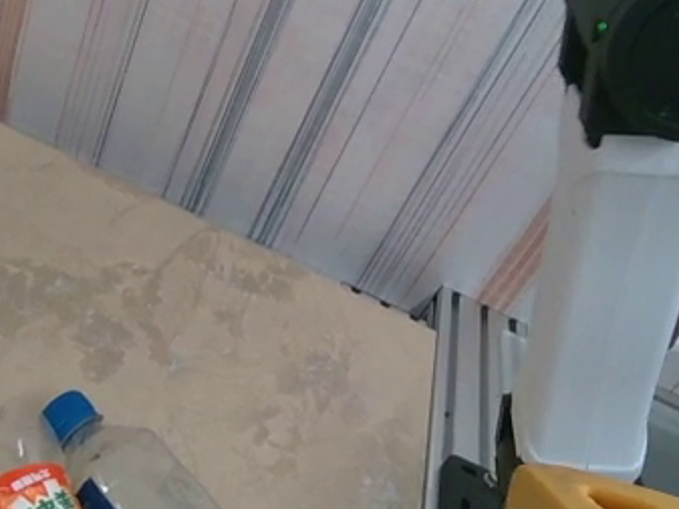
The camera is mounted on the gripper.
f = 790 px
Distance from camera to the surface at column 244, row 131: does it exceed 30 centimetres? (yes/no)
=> Yes
